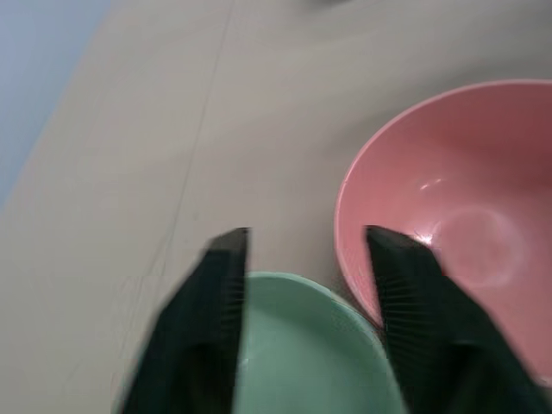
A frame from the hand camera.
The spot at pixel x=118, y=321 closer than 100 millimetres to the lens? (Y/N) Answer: N
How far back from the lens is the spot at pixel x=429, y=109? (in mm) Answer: 178 millimetres
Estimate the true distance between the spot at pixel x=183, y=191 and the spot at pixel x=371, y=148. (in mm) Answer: 217 millimetres
